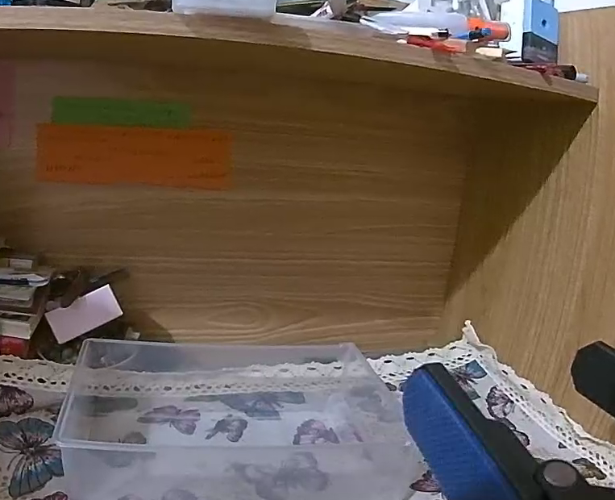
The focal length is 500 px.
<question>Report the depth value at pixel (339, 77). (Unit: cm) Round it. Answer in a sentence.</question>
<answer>The depth of pixel (339, 77) is 49 cm.</answer>
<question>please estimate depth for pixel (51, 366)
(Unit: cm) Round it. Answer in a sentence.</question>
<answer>Pixel (51, 366) lies at roughly 40 cm from the camera.</answer>
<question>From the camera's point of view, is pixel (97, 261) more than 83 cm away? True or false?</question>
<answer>False</answer>
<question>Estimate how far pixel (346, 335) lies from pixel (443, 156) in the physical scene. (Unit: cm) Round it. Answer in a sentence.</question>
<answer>The direct distance between pixel (443, 156) and pixel (346, 335) works out to 26 cm.</answer>
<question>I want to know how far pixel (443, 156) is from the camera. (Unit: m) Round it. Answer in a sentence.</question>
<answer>Pixel (443, 156) sits 0.62 m from the camera.</answer>
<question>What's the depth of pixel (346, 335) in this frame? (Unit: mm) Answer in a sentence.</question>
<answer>The z-distance from the camera to pixel (346, 335) is 639 mm.</answer>
